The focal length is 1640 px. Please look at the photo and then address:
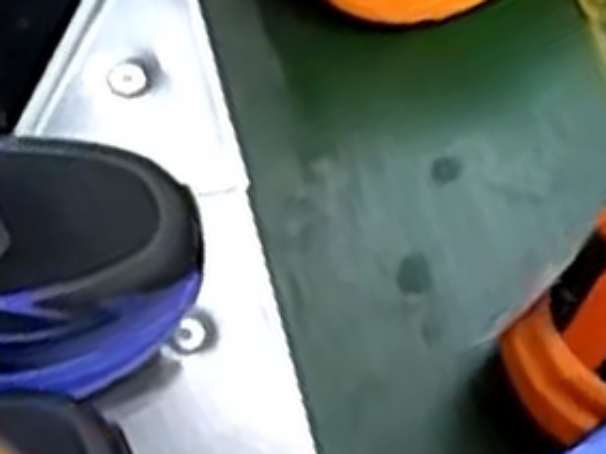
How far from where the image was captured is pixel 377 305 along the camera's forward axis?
587 millimetres

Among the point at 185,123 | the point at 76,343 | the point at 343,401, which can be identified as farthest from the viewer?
the point at 185,123

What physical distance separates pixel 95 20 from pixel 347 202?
0.379 feet

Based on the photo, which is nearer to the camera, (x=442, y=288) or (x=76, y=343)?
(x=76, y=343)

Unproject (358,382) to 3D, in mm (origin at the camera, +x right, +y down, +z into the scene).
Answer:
(19, 53, 561)

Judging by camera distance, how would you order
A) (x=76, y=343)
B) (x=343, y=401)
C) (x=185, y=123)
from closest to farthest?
(x=76, y=343), (x=343, y=401), (x=185, y=123)

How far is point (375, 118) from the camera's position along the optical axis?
25.23 inches

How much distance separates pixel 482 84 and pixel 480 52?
0.060 feet

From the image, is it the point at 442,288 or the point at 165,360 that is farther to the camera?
the point at 442,288

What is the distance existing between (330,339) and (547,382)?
76 millimetres

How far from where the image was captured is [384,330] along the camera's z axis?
0.579 m

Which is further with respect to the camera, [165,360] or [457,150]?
[457,150]

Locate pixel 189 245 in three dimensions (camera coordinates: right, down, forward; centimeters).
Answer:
(-3.5, 0.6, 51.3)

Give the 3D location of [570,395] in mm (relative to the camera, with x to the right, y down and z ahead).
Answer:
(83, 53, 530)

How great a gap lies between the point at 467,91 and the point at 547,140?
0.038 m

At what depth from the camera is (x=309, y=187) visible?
0.616m

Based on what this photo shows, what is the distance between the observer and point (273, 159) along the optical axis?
0.624m

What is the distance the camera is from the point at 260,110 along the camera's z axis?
2.078 ft

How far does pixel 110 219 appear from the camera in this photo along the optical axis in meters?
0.505

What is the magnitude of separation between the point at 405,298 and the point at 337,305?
0.026 m

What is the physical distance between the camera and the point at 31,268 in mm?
487

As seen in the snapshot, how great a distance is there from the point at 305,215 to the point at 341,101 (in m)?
0.059

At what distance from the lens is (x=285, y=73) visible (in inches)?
25.57
